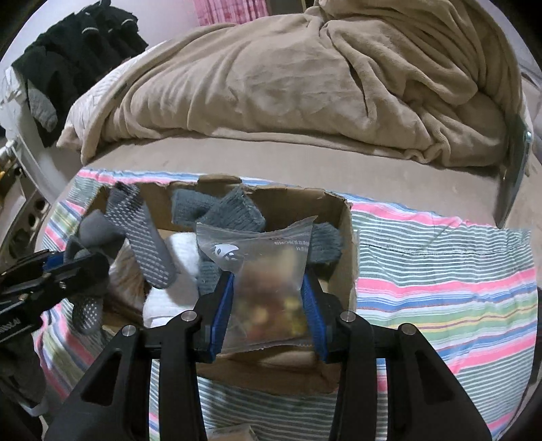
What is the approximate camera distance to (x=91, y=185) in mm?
290

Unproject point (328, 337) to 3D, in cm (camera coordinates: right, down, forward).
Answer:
(2.3, 4.3, 6.8)

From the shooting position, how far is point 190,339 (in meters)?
0.07

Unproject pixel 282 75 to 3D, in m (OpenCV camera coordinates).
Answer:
(0.021, -0.226, 0.266)

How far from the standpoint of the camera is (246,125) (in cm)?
34.4

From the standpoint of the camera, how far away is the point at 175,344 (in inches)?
2.37

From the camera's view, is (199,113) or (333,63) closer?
(333,63)

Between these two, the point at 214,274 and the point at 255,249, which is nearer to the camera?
the point at 255,249

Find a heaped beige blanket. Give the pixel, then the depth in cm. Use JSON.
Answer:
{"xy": [305, 78], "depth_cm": 25.7}

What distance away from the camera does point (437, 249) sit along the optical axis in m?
0.16

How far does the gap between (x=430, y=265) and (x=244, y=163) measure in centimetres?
28.8

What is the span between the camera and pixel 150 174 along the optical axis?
10.90 inches

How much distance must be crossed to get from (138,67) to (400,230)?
2.153 feet

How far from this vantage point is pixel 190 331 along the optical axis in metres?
0.07

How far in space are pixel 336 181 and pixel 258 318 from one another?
0.22 m

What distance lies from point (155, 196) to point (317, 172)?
21.2 centimetres

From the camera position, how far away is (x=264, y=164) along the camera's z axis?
31.0cm

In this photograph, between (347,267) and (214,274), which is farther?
(214,274)

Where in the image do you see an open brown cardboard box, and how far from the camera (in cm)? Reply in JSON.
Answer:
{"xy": [342, 244], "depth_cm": 12.2}
